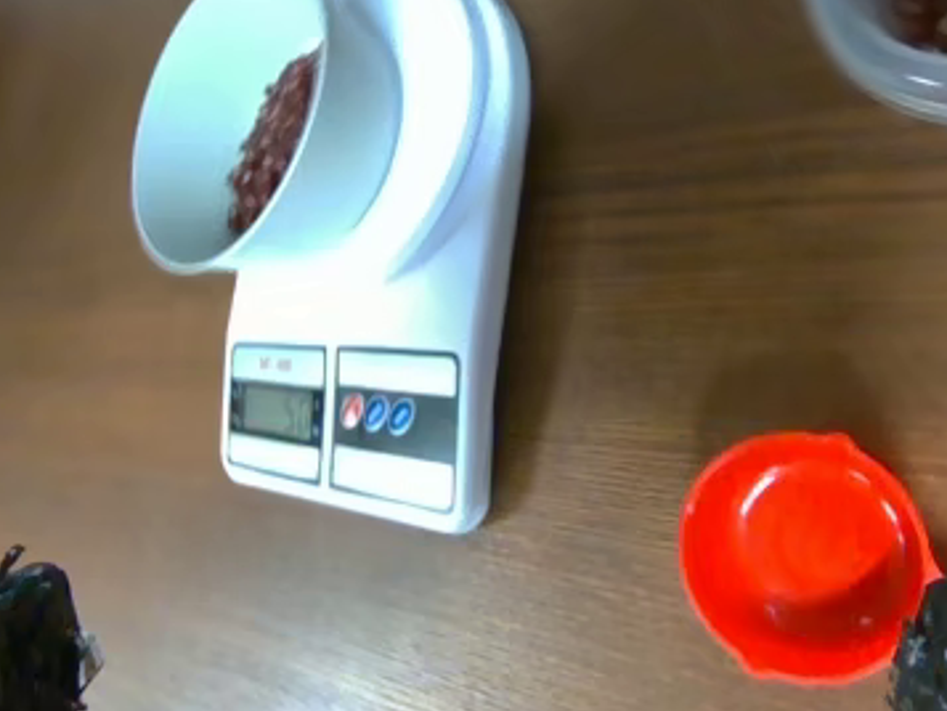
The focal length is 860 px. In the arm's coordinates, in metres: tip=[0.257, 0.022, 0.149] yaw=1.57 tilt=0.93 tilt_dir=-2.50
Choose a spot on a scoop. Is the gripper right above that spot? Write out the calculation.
Scoop: at (807, 553)
Going straight down, the gripper lands at: (896, 573)
Offset right in the image ≈ -0.021 m
Offset up in the image ≈ 0.005 m
Image right, in the arm's axes = (cos(yaw), sin(yaw)) = (cos(1.57), sin(1.57)) = (0.001, 1.000)
Image up, in the arm's axes = (-sin(yaw), cos(yaw)) = (-1.000, 0.001)
Move = offset right * image right + offset up * image up = -0.021 * (0.001, 1.000) + 0.005 * (-1.000, 0.001) = (-0.005, -0.021) m
Goal = tip + move = (0.257, 0.022) + (-0.005, -0.021) = (0.252, 0.001) m
Length of the move = sqrt((-0.005)^2 + (-0.021)^2) = 0.022 m
Lined up (within 0.02 m)? 0.022 >= 0.02, so no
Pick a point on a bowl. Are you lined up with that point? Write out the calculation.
Bowl: at (263, 19)
Going straight down, the gripper lands at: (896, 573)
Offset right in the image ≈ -0.201 m
Offset up in the image ≈ 0.207 m
Image right, in the arm's axes = (cos(yaw), sin(yaw)) = (cos(1.57), sin(1.57)) = (0.001, 1.000)
Image up, in the arm's axes = (-sin(yaw), cos(yaw)) = (-1.000, 0.001)
Move = offset right * image right + offset up * image up = -0.201 * (0.001, 1.000) + 0.207 * (-1.000, 0.001) = (-0.207, -0.201) m
Goal = tip + move = (0.257, 0.022) + (-0.207, -0.201) = (0.050, -0.179) m
Length of the move = sqrt((-0.207)^2 + (-0.201)^2) = 0.289 m
Lined up (within 0.02 m)? 0.289 >= 0.02, so no
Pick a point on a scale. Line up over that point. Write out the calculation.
Scale: at (364, 327)
Going straight down, the gripper lands at: (896, 573)
Offset right in the image ≈ -0.181 m
Offset up in the image ≈ 0.086 m
Image right, in the arm's axes = (cos(yaw), sin(yaw)) = (cos(1.57), sin(1.57)) = (0.001, 1.000)
Image up, in the arm's axes = (-sin(yaw), cos(yaw)) = (-1.000, 0.001)
Move = offset right * image right + offset up * image up = -0.181 * (0.001, 1.000) + 0.086 * (-1.000, 0.001) = (-0.086, -0.181) m
Goal = tip + move = (0.257, 0.022) + (-0.086, -0.181) = (0.171, -0.159) m
Length of the move = sqrt((-0.086)^2 + (-0.181)^2) = 0.200 m
Already lined up (within 0.02 m)? 0.200 >= 0.02, so no
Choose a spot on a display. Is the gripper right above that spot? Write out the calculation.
Display: at (277, 407)
Going straight down, the gripper lands at: (896, 573)
Offset right in the image ≈ -0.240 m
Offset up in the image ≈ 0.061 m
Image right, in the arm's axes = (cos(yaw), sin(yaw)) = (cos(1.57), sin(1.57)) = (0.001, 1.000)
Image up, in the arm's axes = (-sin(yaw), cos(yaw)) = (-1.000, 0.001)
Move = offset right * image right + offset up * image up = -0.240 * (0.001, 1.000) + 0.061 * (-1.000, 0.001) = (-0.061, -0.240) m
Goal = tip + move = (0.257, 0.022) + (-0.061, -0.240) = (0.196, -0.218) m
Length of the move = sqrt((-0.061)^2 + (-0.240)^2) = 0.248 m
Lined up (within 0.02 m)? 0.248 >= 0.02, so no
